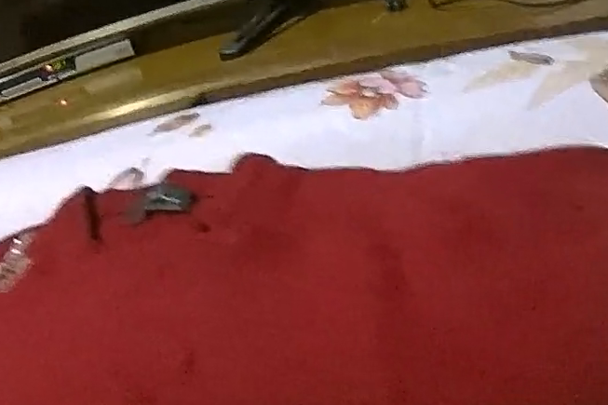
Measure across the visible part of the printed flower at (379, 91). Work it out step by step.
Actual size ≈ 5.7 cm
Opposite edges: (336, 106), (418, 78)
Size in pixels = √((418 - 336)² + (106 - 78)²) = 87 px
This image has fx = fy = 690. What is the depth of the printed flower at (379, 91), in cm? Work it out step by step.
Distance from the camera = focal length × actual size / size in pixels = 690 × 5.7 / 87 = 45.2 cm
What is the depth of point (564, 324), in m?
0.229
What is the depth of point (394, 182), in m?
0.320
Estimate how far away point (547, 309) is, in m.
0.236
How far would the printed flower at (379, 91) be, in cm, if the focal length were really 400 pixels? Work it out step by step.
Distance from the camera = focal length × actual size / size in pixels = 400 × 5.7 / 87 = 26.2 cm
